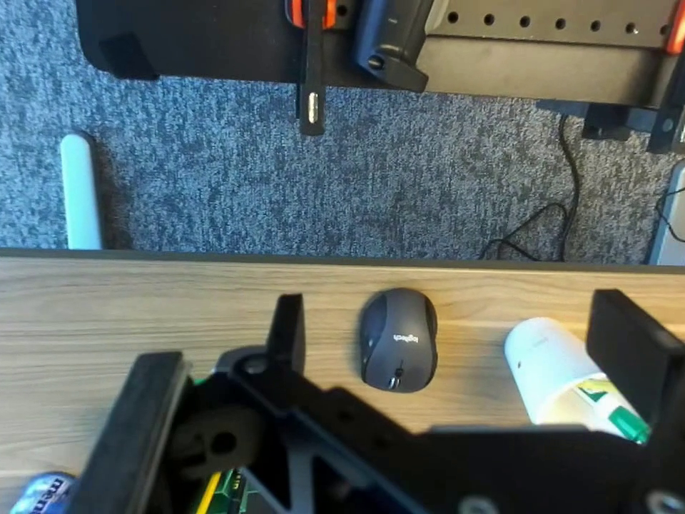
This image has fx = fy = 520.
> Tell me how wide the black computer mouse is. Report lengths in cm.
about 6.3 centimetres
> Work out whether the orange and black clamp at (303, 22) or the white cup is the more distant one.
the white cup
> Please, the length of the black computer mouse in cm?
about 9.0 centimetres
